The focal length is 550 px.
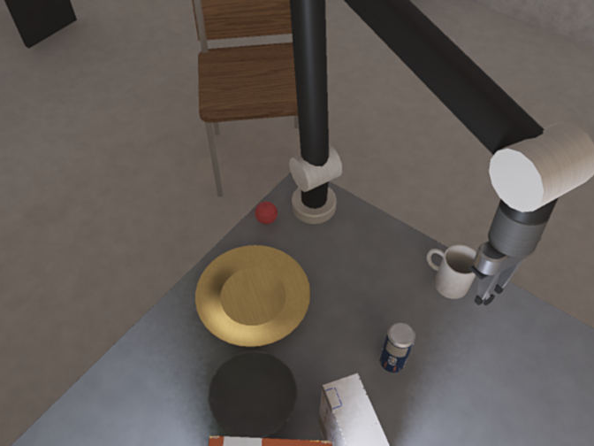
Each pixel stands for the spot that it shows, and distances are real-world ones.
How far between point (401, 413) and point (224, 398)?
0.356 meters

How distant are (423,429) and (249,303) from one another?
1.474 ft

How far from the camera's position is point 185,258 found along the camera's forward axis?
85.86 inches

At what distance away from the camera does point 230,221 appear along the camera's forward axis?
7.521 feet

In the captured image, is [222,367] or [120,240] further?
[120,240]

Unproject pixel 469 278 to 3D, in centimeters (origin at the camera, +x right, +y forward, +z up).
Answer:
(37.1, 119.4, -11.9)

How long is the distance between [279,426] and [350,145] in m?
1.705

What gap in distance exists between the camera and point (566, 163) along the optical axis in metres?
0.672

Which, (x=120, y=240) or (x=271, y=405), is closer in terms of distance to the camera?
(x=271, y=405)

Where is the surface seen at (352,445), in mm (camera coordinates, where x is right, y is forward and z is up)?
(85, 856, -344)

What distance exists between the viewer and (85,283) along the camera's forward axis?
6.923 ft

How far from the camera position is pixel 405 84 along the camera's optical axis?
2.818m

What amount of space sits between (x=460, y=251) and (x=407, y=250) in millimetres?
138

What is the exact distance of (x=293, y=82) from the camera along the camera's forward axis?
83.38 inches

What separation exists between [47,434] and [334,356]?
59.7cm

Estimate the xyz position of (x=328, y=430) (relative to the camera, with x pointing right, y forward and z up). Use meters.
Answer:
(0.056, 0.983, -0.369)

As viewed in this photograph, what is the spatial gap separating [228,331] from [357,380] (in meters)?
0.374

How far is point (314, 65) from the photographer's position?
3.493 ft

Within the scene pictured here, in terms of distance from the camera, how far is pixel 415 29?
2.546 ft

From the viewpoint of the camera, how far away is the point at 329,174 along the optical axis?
4.179 feet

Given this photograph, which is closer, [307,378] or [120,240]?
[307,378]
